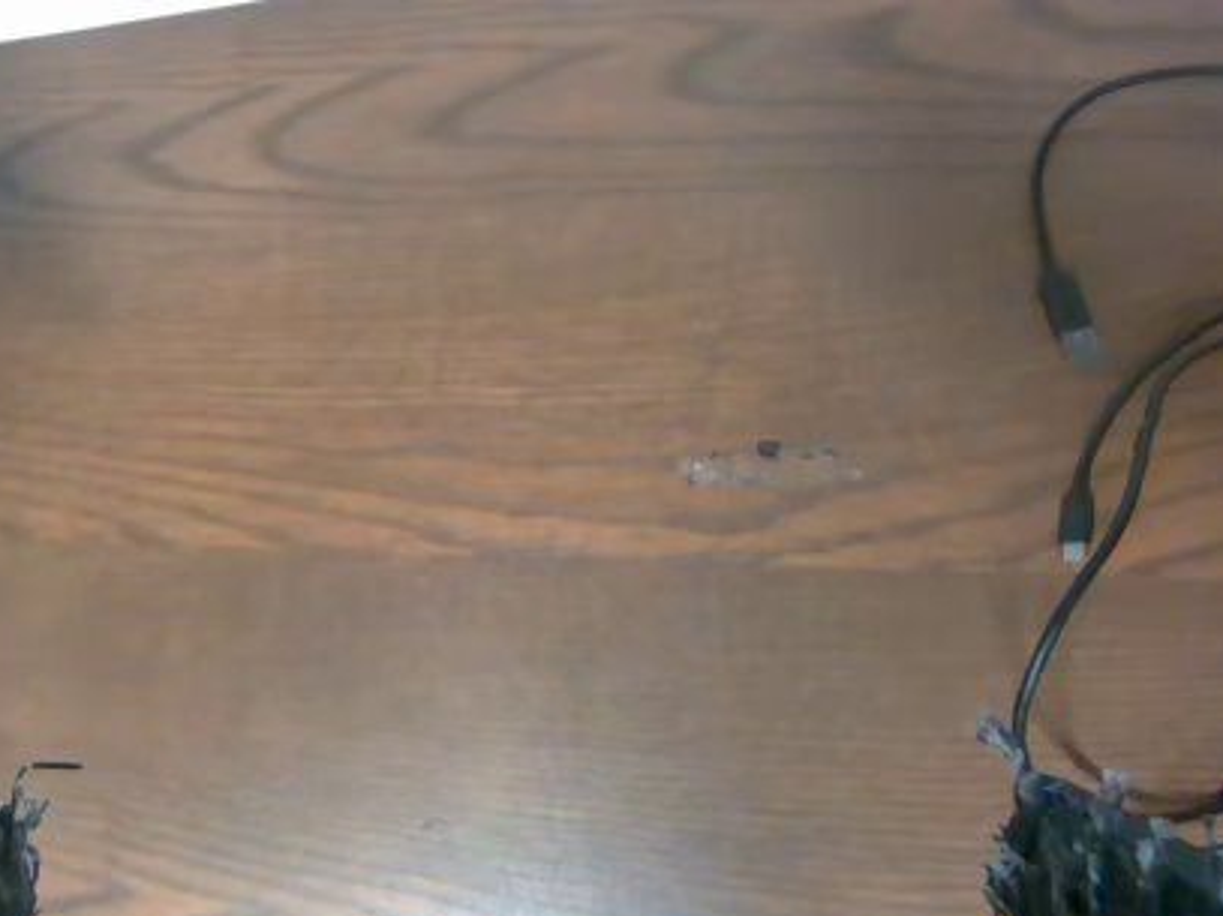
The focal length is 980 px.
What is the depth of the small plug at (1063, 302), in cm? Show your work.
Physical size ≈ 4.7 cm
Endpoints: (1051, 266), (1085, 365)
Size in pixels = √((1085 − 1051)² + (365 − 266)²) = 105 px
Depth = focal length × physical size / size in pixels = 980 × 4.7 / 105 = 43.9 cm
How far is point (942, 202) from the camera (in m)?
0.458
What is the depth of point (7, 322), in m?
0.604
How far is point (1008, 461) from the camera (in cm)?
42.3
